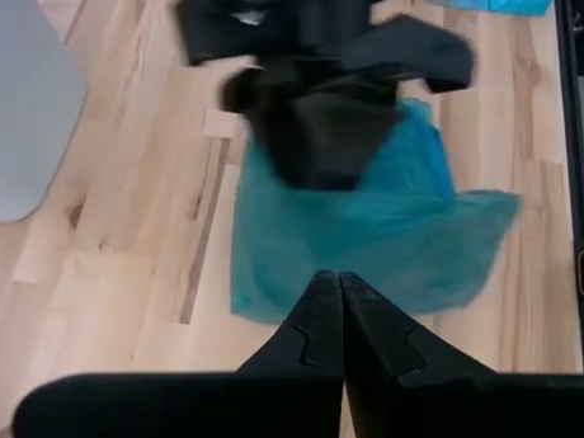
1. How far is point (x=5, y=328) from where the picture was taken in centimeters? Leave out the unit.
37.7
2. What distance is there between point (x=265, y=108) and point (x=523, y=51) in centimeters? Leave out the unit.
39.6
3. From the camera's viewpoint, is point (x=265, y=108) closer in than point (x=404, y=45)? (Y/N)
N
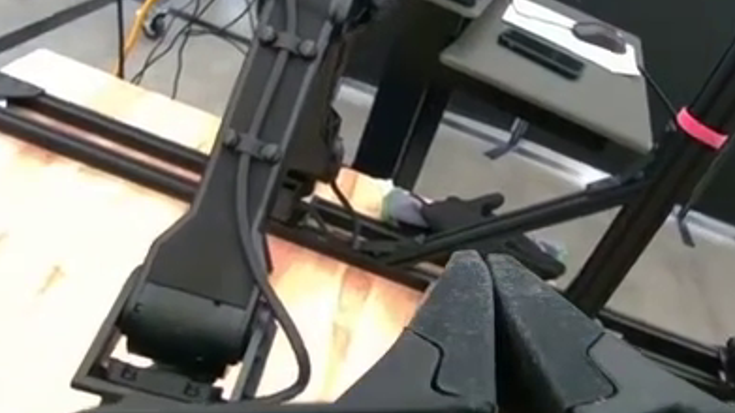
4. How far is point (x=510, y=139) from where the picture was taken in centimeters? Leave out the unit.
274.3
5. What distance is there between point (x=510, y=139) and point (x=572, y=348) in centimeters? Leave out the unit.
276.8
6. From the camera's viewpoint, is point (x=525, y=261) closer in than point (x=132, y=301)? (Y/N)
N
